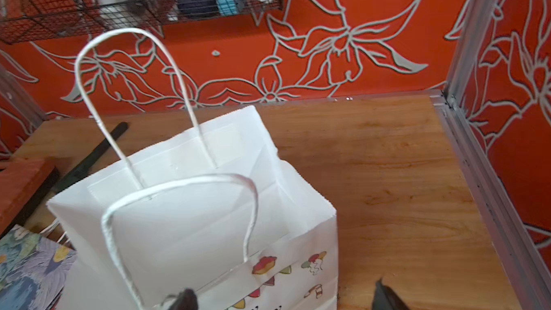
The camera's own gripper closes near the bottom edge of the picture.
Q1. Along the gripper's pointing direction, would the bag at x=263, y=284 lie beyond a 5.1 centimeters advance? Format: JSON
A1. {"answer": true}

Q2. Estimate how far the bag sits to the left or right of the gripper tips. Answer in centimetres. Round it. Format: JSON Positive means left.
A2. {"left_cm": 2}

